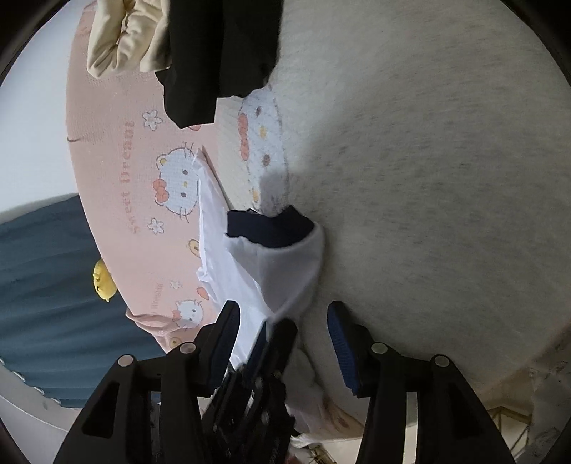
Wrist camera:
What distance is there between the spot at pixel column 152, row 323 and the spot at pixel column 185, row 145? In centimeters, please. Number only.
81.0

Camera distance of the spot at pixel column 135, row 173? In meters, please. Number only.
0.451

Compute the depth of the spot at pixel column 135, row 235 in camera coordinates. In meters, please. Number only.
0.560

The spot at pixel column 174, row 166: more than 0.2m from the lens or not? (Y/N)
Y.

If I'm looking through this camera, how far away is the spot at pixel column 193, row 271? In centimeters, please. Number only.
66.5

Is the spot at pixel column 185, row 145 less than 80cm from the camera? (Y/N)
Y.

